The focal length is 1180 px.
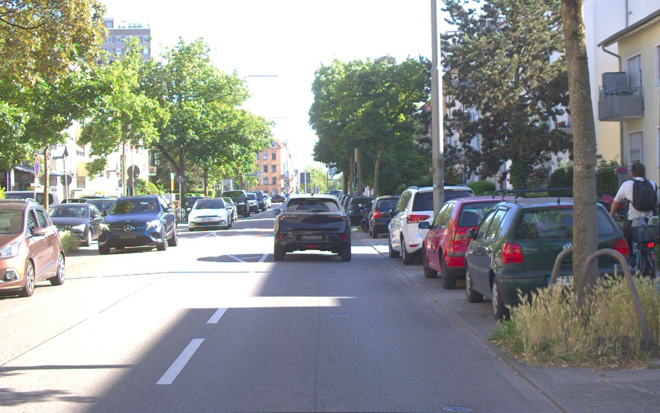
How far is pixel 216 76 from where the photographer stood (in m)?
75.8

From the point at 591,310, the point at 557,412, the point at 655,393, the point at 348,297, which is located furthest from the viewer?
the point at 348,297

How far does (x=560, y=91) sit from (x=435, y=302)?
98.3ft

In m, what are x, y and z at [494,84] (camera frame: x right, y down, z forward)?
(6.88, -4.83, 48.57)

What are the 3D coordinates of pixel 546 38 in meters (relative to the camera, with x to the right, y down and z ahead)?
(8.69, -6.47, 46.80)

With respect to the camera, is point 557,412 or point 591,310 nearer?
point 557,412

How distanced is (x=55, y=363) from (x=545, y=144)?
116 feet

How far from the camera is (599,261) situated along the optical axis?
10.9 meters

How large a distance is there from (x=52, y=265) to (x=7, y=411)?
36.0 ft

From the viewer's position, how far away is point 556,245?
1325cm

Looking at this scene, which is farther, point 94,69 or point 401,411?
point 94,69

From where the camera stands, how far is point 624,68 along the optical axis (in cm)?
5505

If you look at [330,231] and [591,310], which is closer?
[591,310]

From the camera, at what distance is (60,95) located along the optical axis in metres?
34.9

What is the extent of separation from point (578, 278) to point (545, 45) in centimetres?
3543

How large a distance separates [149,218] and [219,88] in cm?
4389

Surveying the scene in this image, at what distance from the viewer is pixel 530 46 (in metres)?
47.7

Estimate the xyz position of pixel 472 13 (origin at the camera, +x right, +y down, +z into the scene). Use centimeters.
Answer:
(592, -770, 4833)

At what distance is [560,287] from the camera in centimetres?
1321

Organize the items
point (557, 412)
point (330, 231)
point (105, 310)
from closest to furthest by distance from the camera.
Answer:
point (557, 412)
point (105, 310)
point (330, 231)

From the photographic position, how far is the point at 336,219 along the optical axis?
26.1 meters

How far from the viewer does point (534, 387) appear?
956 cm

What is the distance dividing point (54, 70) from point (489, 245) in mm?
18811
